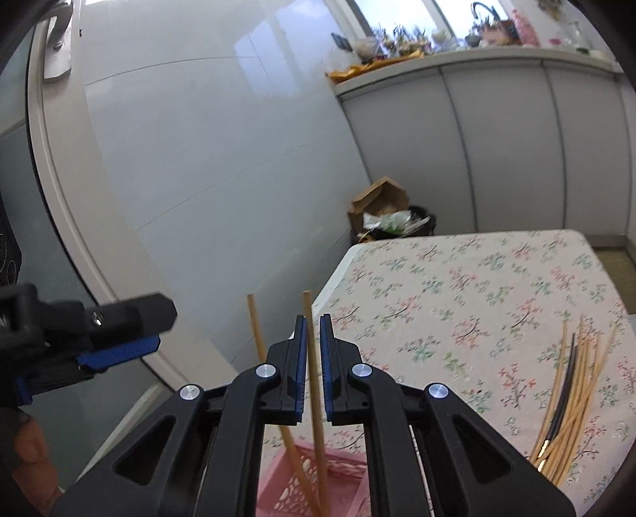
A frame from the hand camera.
Q: What's the camera's distance to the spot at pixel [480, 131]? Use centimeters. Digits only.
A: 58.2
Q: In terms of distance to the camera, which is greater: the spot at pixel [425, 276] or the spot at pixel [184, 356]?
A: spot at pixel [425, 276]
Q: Please tell me whether the spot at pixel [274, 271] or the spot at pixel [312, 66] is farther from the camera.
A: spot at pixel [312, 66]
Q: I'd like the distance from the camera to the spot at pixel [367, 361]. Use centimeters. Digits only.
A: 31.5
